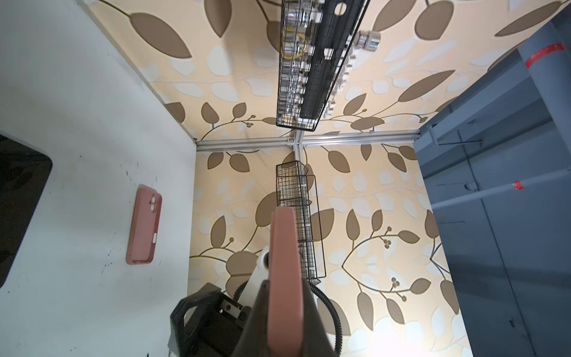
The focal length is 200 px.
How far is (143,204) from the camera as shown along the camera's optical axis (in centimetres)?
43.8

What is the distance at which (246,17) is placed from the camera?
39.5 centimetres

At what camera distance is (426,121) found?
2.660 ft

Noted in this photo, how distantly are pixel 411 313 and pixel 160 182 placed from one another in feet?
2.94

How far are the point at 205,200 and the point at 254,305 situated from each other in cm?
77.1

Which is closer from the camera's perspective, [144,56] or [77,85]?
[77,85]

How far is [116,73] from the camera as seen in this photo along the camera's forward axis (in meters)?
0.39

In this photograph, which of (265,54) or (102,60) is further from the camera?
(265,54)

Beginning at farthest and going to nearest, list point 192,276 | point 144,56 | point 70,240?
point 192,276, point 144,56, point 70,240

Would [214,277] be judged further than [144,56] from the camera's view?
Yes

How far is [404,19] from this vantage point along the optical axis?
0.42m

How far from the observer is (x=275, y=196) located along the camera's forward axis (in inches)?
31.57

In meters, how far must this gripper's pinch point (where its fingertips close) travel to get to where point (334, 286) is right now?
0.71

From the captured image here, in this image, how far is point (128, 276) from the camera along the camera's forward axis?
1.287 ft

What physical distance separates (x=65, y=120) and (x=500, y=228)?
3.54 m

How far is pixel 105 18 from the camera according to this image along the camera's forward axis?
375 mm

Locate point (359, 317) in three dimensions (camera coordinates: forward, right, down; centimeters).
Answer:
(68.2, 25.6, 44.5)

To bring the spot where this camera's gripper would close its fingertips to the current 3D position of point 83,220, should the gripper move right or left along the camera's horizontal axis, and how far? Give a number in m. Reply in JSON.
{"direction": "left", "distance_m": 0.311}

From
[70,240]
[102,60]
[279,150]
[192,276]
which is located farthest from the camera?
[279,150]

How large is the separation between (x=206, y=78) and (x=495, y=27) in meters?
0.70

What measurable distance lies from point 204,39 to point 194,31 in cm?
2.2

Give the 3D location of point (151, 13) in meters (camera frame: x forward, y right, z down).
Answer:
(0.376, -0.254, -0.292)

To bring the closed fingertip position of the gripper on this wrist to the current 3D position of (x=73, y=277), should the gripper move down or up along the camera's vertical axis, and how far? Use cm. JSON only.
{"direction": "down", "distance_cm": 8.1}

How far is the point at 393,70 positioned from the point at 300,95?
1.174ft

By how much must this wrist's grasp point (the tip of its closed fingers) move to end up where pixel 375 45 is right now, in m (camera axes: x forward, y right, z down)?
(0.180, 0.126, -0.224)

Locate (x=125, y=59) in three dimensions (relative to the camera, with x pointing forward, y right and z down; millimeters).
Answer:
(433, -348, -244)

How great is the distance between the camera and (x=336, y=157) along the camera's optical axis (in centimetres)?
85.4
